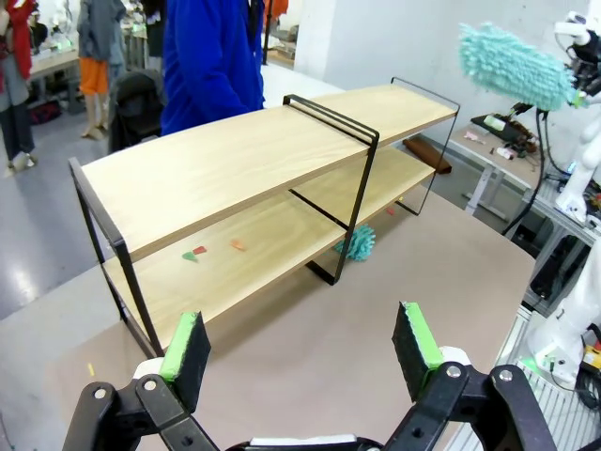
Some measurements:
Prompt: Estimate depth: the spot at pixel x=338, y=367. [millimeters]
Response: 596 mm

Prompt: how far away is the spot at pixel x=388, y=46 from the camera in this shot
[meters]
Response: 2.457 m

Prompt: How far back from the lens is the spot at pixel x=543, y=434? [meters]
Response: 0.061 m

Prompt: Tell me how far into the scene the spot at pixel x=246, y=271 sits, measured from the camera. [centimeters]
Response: 53.8 cm

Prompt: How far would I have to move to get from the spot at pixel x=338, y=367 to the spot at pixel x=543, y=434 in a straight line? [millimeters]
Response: 573 mm

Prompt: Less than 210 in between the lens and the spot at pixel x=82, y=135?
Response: Yes

